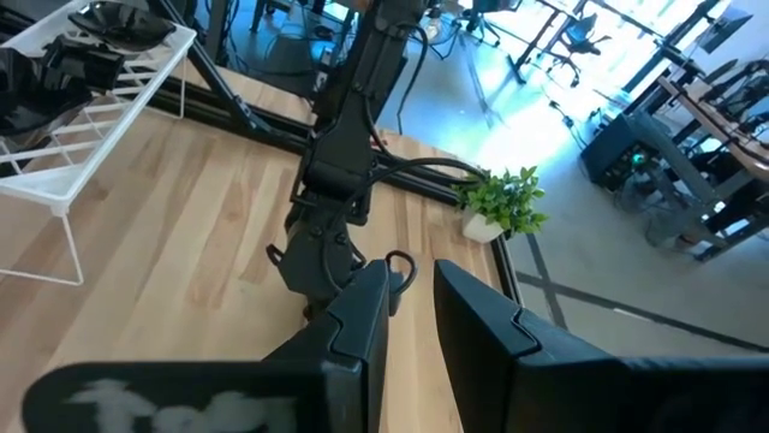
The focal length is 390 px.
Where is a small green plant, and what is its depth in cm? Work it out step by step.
Position in the image: (500, 197)
Opposite edges: (497, 176), (502, 227)
Span in the image = sqrt((502 - 497)**2 + (227 - 176)**2) = 51 px
Real span ~ 9.1 cm
Distance from the camera = focal length * real span / span in the image = 390 * 9.1 / 51 = 69.6 cm
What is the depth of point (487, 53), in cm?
454.9
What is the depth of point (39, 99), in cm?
35.1
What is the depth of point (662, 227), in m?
3.167
